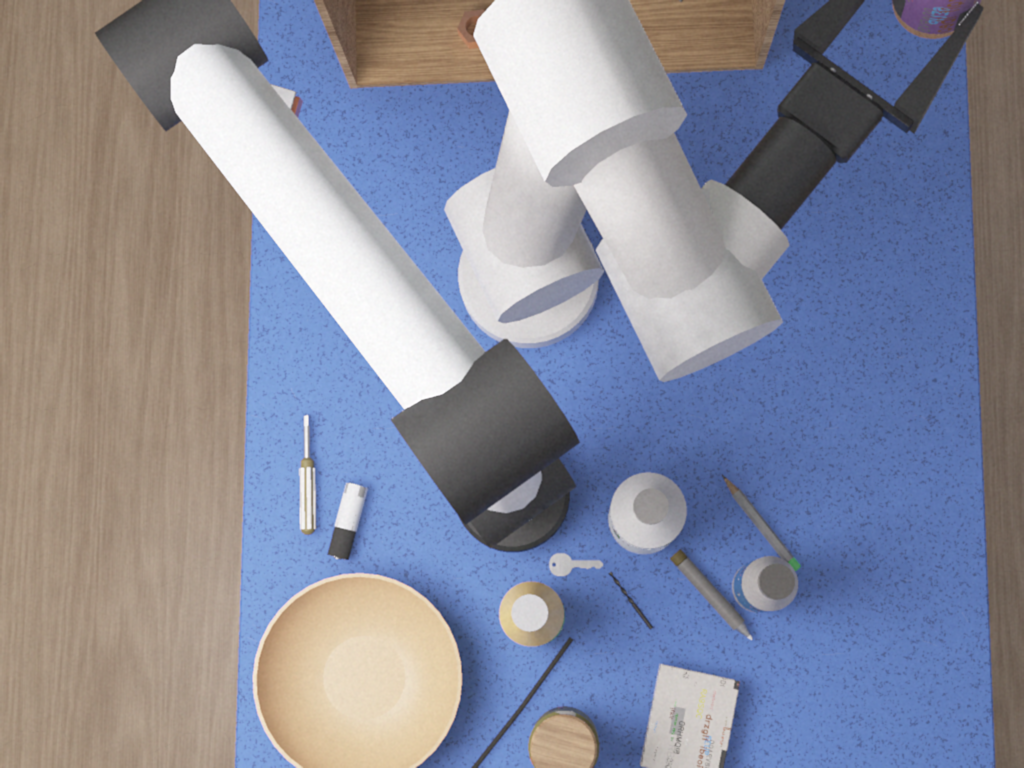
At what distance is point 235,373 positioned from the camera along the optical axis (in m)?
2.179

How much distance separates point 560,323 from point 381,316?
19.78 inches

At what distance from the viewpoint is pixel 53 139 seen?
2242 millimetres

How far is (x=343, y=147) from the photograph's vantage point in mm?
1569

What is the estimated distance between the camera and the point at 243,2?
2263 millimetres

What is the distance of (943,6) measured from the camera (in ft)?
3.832

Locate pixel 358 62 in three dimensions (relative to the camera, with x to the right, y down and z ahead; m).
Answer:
(-0.151, -0.317, 1.574)

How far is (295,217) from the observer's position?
3.424 ft

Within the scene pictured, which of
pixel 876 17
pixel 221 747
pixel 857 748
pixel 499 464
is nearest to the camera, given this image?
pixel 499 464

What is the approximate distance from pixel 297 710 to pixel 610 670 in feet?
0.955

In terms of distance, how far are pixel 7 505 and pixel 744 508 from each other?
1.126 m

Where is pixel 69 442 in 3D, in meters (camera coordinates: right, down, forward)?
(-0.603, 0.080, 2.173)

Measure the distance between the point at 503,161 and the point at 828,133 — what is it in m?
0.242

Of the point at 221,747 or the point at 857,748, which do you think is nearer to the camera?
the point at 857,748

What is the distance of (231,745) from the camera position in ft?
6.893

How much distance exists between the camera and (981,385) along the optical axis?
2135 millimetres

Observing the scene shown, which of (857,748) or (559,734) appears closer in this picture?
(559,734)
